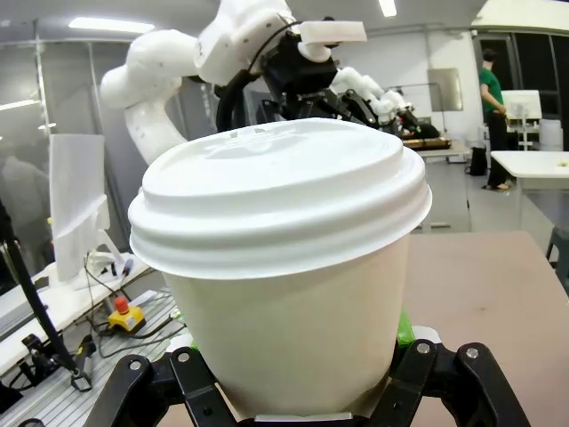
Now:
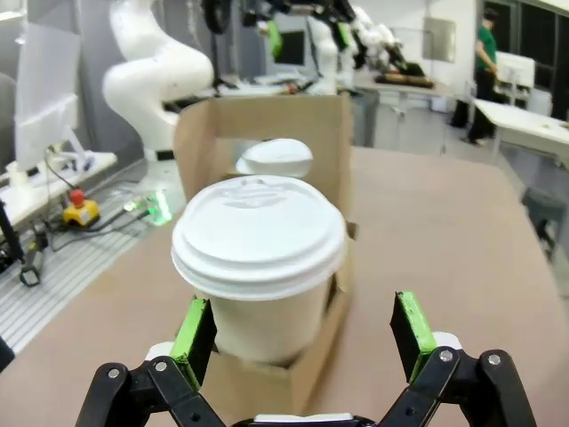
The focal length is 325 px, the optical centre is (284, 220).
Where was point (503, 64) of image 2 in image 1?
[510, 102]
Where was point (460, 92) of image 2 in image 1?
[474, 139]
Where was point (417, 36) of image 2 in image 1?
[424, 90]
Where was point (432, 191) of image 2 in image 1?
[468, 273]
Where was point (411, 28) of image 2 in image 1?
[417, 83]
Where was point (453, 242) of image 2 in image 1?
[493, 325]
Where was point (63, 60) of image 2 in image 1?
[91, 165]
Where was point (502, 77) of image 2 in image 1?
[512, 115]
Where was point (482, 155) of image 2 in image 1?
[506, 201]
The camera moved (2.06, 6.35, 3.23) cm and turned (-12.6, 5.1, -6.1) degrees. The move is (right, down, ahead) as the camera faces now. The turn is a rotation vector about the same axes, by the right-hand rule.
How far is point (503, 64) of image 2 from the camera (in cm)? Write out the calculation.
In image 1: (510, 102)
Lens distortion: too large to triangulate
Depth ≈ 336.7 cm
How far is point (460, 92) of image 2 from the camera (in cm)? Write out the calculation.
In image 1: (474, 139)
Lens distortion: too large to triangulate
Depth ≈ 494.7 cm
